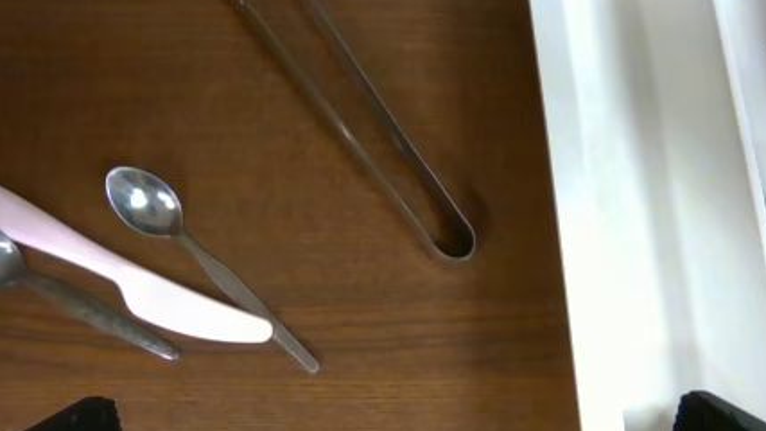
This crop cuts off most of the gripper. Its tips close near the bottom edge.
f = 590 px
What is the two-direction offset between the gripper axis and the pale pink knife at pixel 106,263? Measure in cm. 14.7cm left; 7.4cm down
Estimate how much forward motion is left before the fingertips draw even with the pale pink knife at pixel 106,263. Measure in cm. Approx. 18.0cm
